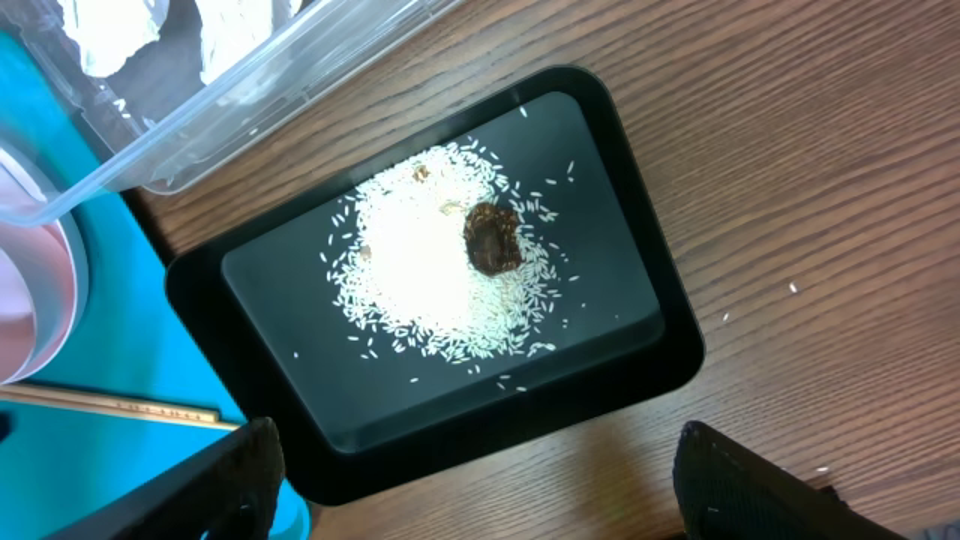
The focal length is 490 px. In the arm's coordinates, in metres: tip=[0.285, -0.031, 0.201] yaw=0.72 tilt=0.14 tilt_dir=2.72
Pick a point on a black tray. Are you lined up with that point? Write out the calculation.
Black tray: pixel (371, 434)
Going straight down, the gripper lands at: (497, 224)
Gap right in the picture ~ -0.088 m
Gap up in the picture ~ -0.156 m
Picture right, in the arm's axes = (cos(yaw), sin(yaw)) = (cos(0.72), sin(0.72)) = (0.752, 0.659)
Picture up, in the arm's axes = (-sin(yaw), cos(yaw)) = (-0.659, 0.752)
Move = gap right * picture right + gap up * picture up = -0.088 * (0.752, 0.659) + (-0.156) * (-0.659, 0.752) = (0.037, -0.175) m
Target = tip + move = (0.285, -0.031) + (0.037, -0.175) = (0.322, -0.206) m
Distance to move = sqrt(0.037**2 + (-0.175)**2) = 0.179 m
Lined up (within 0.02 m)? 0.179 >= 0.02, so no
